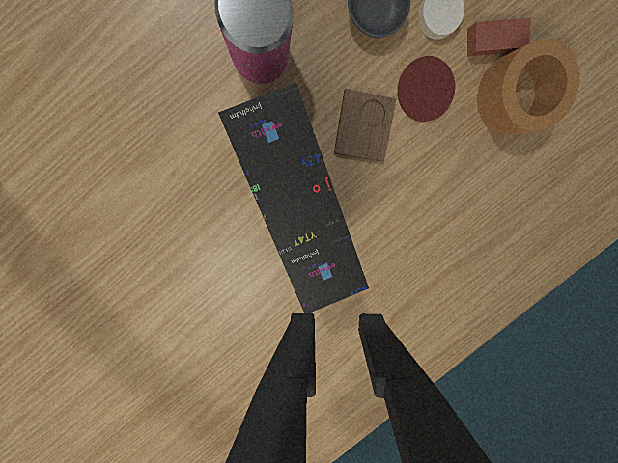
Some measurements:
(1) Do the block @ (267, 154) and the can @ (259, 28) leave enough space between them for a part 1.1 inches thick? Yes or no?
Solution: Yes
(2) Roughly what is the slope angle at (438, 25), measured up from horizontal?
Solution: 0 degrees
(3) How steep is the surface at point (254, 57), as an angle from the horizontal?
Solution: 89 degrees
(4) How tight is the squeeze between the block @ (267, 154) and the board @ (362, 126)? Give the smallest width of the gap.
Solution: 1.8 inches
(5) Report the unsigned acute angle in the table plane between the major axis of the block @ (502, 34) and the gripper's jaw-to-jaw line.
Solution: 7 degrees
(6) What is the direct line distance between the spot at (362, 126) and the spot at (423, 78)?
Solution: 4.4 inches
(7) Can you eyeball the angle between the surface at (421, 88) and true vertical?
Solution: 90 degrees
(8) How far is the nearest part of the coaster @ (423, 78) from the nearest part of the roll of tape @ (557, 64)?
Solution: 1.5 inches
